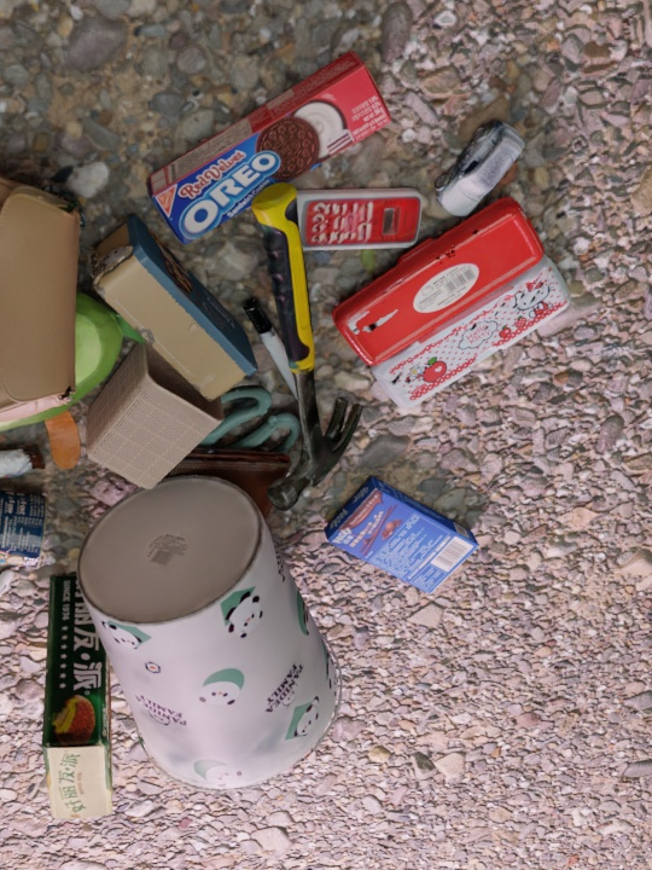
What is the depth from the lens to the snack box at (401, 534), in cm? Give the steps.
Opposite edges: (343, 506), (455, 570)
True span across the view ≈ 14.2 cm
Apparent span = √((455 - 343)² + (570 - 506)²) = 129 px
Focal length ≈ 1110 px
Distance = focal length · true span / apparent span = 1110 · 14.2 / 129 = 122.2 cm
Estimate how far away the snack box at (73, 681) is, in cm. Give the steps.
Opposite edges: (70, 573), (79, 820)
True span across the view ≈ 25.5 cm
Apparent span = √((79 - 70)² + (820 - 573)²) = 247 px
Distance = focal length · true span / apparent span = 1110 · 25.5 / 247 = 114.6 cm
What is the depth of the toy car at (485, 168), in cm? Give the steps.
Opposite edges: (511, 126), (444, 210)
True span across the view ≈ 9.6 cm
Apparent span = √((511 - 444)² + (210 - 126)²) = 107 px
Distance = focal length · true span / apparent span = 1110 · 9.6 / 107 = 99.6 cm
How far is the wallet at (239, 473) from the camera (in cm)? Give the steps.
Opposite edges: (172, 469), (271, 507)
True span across the view ≈ 10.9 cm
Apparent span = √((271 - 172)² + (507 - 469)²) = 106 px
Distance = focal length · true span / apparent span = 1110 · 10.9 / 106 = 114.1 cm
